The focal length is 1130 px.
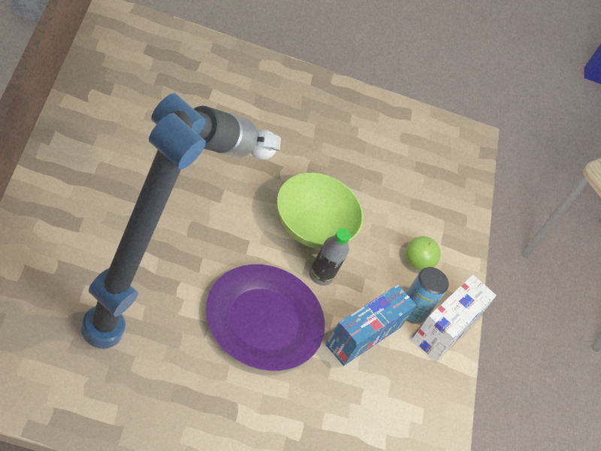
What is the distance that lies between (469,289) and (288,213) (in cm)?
41.7

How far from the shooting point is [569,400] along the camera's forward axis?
11.235 ft

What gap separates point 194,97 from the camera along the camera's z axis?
100.13 inches

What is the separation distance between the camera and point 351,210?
7.966 ft

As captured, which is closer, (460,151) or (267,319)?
(267,319)

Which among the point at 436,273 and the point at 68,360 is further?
the point at 436,273

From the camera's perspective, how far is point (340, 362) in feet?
7.359

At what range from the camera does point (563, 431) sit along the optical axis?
10.993 feet

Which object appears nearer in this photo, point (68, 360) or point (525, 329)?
point (68, 360)

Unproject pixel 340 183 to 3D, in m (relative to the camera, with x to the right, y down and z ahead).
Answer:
(0.087, -0.092, 2.431)

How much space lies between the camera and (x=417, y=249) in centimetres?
239.1

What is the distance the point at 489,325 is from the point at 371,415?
1386 millimetres

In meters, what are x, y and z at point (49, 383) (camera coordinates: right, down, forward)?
(-0.454, 0.287, 2.040)

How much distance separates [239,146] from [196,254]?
39.6 centimetres

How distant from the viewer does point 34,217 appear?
2236 mm

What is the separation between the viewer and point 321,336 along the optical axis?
7.379ft

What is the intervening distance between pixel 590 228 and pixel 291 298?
1883 millimetres
